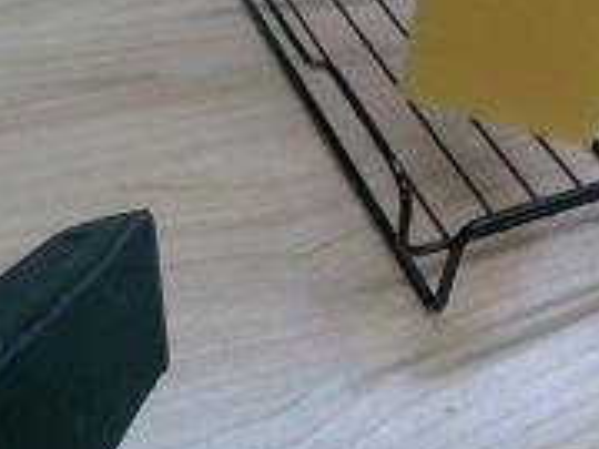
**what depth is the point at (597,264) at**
Close to 24.9 cm.

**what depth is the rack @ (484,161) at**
Close to 28.0 cm.

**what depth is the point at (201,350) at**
Close to 21.8 cm.

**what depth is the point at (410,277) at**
Close to 23.9 cm.

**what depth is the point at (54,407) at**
Close to 7.4 cm.

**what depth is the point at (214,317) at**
Close to 22.6 cm.

